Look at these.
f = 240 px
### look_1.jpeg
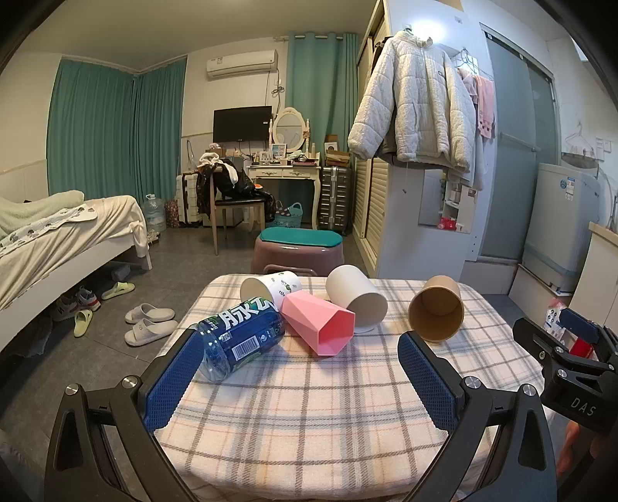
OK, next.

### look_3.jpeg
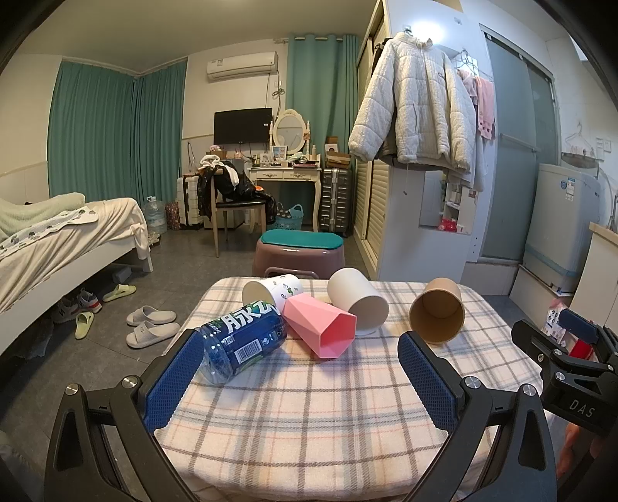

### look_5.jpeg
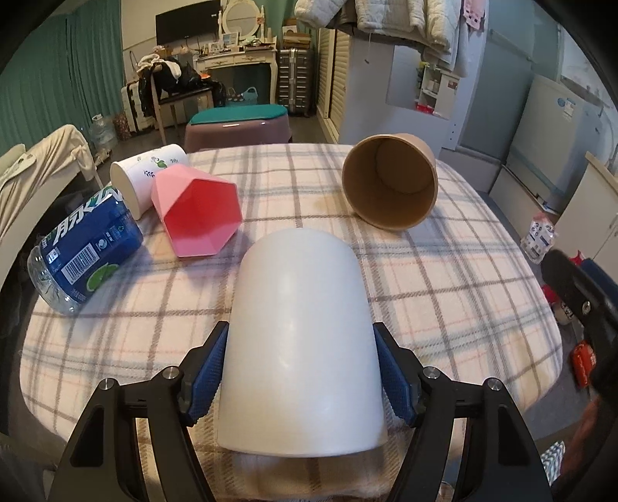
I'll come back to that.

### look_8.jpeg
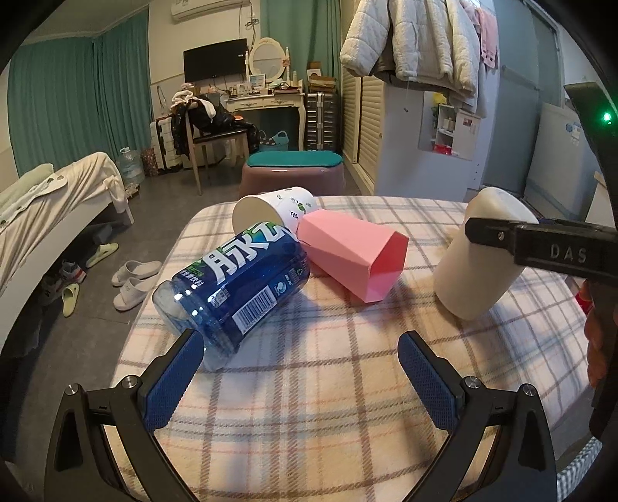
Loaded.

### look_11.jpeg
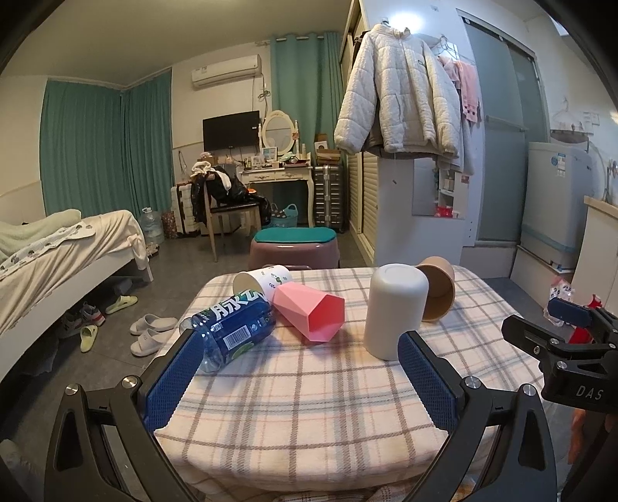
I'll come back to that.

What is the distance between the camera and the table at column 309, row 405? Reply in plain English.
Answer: Along the camera's viewing axis, the table at column 309, row 405 is 21.2 cm out.
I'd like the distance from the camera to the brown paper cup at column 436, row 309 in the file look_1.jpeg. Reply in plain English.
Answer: The depth of the brown paper cup at column 436, row 309 in the file look_1.jpeg is 35.4 cm.
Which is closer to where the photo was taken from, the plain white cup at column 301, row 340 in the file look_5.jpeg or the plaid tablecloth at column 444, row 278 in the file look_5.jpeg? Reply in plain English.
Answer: Out of the plain white cup at column 301, row 340 in the file look_5.jpeg and the plaid tablecloth at column 444, row 278 in the file look_5.jpeg, closest to the camera is the plain white cup.
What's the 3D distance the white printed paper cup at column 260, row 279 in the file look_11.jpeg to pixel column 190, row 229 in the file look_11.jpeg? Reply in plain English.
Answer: The distance of the white printed paper cup at column 260, row 279 in the file look_11.jpeg from pixel column 190, row 229 in the file look_11.jpeg is about 263.8 cm.
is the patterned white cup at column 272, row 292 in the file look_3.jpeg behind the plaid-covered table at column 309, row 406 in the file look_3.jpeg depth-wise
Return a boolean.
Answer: true
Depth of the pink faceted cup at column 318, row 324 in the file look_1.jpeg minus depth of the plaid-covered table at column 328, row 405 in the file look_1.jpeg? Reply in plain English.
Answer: Relative to the camera, the pink faceted cup at column 318, row 324 in the file look_1.jpeg is deeper than the plaid-covered table at column 328, row 405 in the file look_1.jpeg by 4.9 cm.
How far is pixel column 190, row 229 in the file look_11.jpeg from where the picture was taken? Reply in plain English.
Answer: The range from the camera to pixel column 190, row 229 in the file look_11.jpeg is 262.1 cm.
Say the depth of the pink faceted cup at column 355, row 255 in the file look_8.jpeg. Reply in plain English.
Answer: The camera is separated from the pink faceted cup at column 355, row 255 in the file look_8.jpeg by 17.6 cm.
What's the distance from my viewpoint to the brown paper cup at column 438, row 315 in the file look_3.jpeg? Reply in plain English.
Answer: The brown paper cup at column 438, row 315 in the file look_3.jpeg lies at roughly 35.6 cm from the camera.
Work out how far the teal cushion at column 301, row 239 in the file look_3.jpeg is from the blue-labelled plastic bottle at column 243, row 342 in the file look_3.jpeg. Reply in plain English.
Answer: The vector from the teal cushion at column 301, row 239 in the file look_3.jpeg to the blue-labelled plastic bottle at column 243, row 342 in the file look_3.jpeg has a length of 66.3 cm.
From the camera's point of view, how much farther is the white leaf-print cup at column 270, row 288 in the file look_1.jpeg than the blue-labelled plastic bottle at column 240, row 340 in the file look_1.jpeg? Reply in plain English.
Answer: The depth of the white leaf-print cup at column 270, row 288 in the file look_1.jpeg minus the depth of the blue-labelled plastic bottle at column 240, row 340 in the file look_1.jpeg comes out to 8.8 cm.
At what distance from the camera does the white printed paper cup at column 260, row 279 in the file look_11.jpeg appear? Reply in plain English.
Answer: The estimated depth of the white printed paper cup at column 260, row 279 in the file look_11.jpeg from the camera is 34.3 cm.
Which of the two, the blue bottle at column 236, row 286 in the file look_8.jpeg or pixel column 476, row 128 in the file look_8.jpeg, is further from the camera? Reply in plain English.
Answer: Between the blue bottle at column 236, row 286 in the file look_8.jpeg and pixel column 476, row 128 in the file look_8.jpeg, the more distant from the lens is pixel column 476, row 128 in the file look_8.jpeg.
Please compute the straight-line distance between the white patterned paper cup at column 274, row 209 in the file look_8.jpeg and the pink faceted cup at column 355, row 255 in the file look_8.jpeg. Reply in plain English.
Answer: In the real scene, the white patterned paper cup at column 274, row 209 in the file look_8.jpeg and the pink faceted cup at column 355, row 255 in the file look_8.jpeg are separated by 8.5 cm, point to point.
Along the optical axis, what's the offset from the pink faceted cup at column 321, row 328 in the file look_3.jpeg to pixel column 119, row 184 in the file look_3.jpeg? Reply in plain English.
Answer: The depth offset of pixel column 119, row 184 in the file look_3.jpeg relative to the pink faceted cup at column 321, row 328 in the file look_3.jpeg is 230.5 cm.
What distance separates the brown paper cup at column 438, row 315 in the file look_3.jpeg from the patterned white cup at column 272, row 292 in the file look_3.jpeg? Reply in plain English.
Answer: As the crow flies, the brown paper cup at column 438, row 315 in the file look_3.jpeg to the patterned white cup at column 272, row 292 in the file look_3.jpeg is 28.4 cm.
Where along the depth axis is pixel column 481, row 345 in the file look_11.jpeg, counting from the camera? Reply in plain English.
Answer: The camera sees pixel column 481, row 345 in the file look_11.jpeg at a depth of 24.7 cm.
